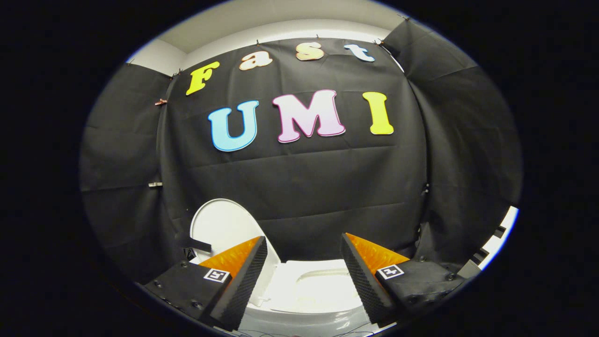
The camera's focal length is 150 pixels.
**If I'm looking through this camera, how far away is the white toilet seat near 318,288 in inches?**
about 17.2 inches

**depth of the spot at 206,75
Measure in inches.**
about 28.9 inches

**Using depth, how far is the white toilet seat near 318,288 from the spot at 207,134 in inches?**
about 42.2 inches

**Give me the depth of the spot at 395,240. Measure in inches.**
about 32.4 inches

